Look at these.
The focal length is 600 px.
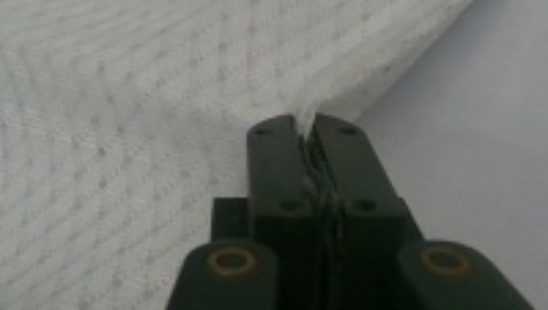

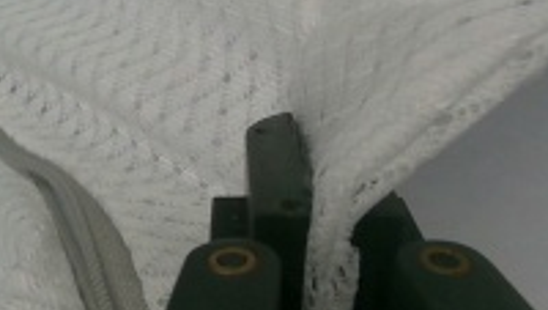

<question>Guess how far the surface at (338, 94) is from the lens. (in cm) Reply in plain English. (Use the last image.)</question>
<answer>The surface at (338, 94) sits 10.8 centimetres from the camera.</answer>
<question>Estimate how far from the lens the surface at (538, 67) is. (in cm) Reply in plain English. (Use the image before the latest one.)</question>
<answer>The camera is separated from the surface at (538, 67) by 14.7 centimetres.</answer>
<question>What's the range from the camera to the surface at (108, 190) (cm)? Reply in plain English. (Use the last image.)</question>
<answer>The surface at (108, 190) lies at roughly 14.7 centimetres from the camera.</answer>
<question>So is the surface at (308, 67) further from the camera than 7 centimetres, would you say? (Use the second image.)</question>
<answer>yes</answer>
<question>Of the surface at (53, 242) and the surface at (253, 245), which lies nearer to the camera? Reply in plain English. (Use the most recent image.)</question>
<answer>Of the surface at (53, 242) and the surface at (253, 245), the camera is closer to the surface at (253, 245).</answer>
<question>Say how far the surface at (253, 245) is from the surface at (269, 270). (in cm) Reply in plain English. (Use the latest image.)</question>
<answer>Taking depth into account, the surface at (253, 245) and the surface at (269, 270) are 0.6 centimetres apart.</answer>
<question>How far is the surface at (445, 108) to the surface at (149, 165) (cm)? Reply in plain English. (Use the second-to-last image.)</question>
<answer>The estimated distance from the surface at (149, 165) to the surface at (445, 108) is 7.3 centimetres.</answer>
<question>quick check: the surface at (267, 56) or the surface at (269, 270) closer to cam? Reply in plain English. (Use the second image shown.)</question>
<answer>Of the surface at (267, 56) and the surface at (269, 270), the one in front from the camera's view is the surface at (269, 270).</answer>
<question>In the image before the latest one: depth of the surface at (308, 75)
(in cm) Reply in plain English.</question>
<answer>Seen from the camera, the surface at (308, 75) lies at a depth of 13.6 centimetres.</answer>
